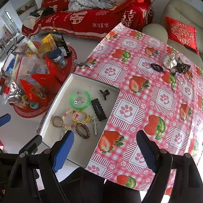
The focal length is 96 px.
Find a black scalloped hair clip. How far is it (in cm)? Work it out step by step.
Pixel: (98, 111)
Opposite edges: (94, 99), (102, 120)
Size in pixels = √((102 − 94)² + (120 − 99)²) = 22 px
Actual size ≈ 8.0 cm
Distance = focal length × actual size / size in pixels = 96 × 8.0 / 22 = 34.9 cm
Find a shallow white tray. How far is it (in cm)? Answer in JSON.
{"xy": [55, 107], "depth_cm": 34.1}
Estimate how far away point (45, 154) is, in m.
0.07
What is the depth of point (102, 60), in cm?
40.5
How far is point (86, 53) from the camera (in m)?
1.08
